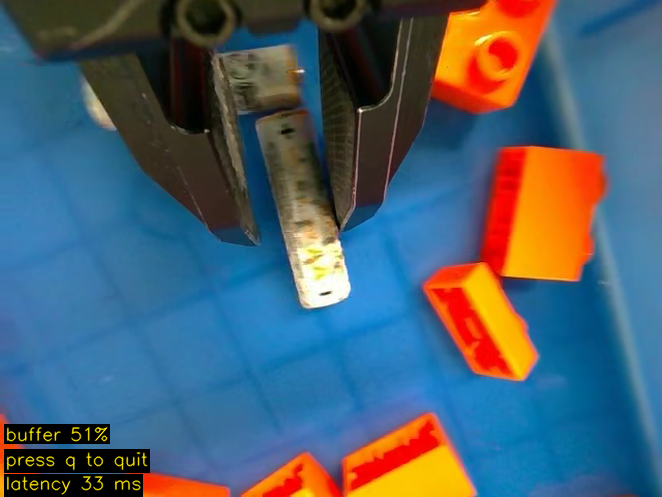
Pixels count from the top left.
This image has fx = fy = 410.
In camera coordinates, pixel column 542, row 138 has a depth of 10.6 cm.
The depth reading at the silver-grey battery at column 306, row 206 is 10.2 cm.
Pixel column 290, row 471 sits 12.1 cm from the camera.
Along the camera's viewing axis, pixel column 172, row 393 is 11.9 cm out.
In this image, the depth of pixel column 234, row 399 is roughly 12.0 cm.
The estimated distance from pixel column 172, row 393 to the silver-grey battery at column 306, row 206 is 6.9 cm.
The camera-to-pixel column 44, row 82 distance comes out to 10.3 cm.
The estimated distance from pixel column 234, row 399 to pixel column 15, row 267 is 7.1 cm.
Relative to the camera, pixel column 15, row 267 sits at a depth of 11.2 cm.
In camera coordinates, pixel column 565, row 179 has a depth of 9.5 cm.
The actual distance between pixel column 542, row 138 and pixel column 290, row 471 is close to 11.8 cm.
